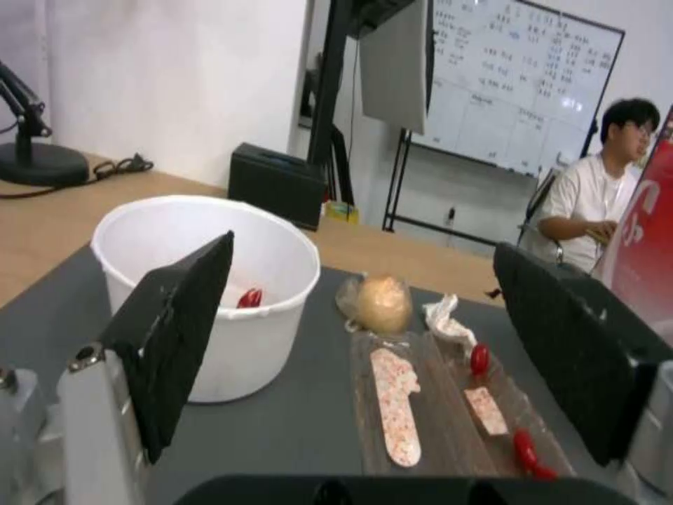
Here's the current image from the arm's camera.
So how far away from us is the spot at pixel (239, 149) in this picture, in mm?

747 mm

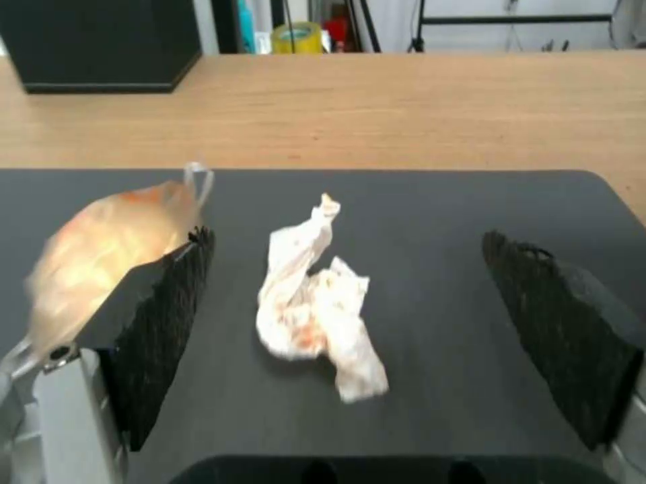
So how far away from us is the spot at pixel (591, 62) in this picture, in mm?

417 mm

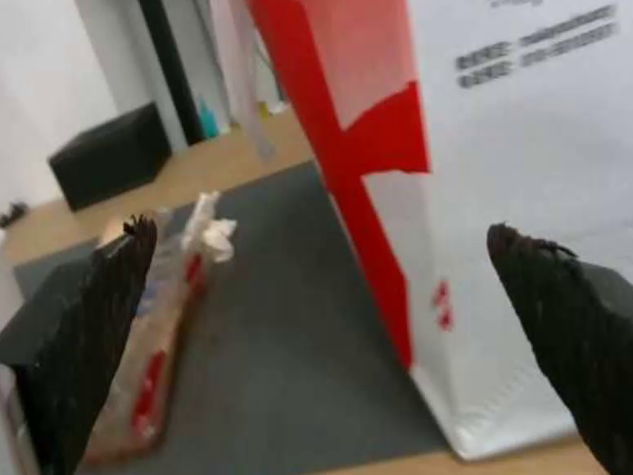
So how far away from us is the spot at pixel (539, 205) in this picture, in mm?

189 mm

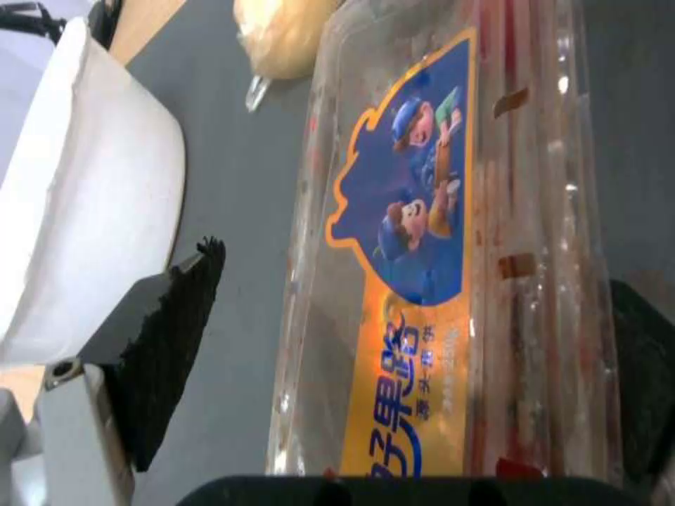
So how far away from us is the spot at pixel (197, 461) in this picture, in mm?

204 mm

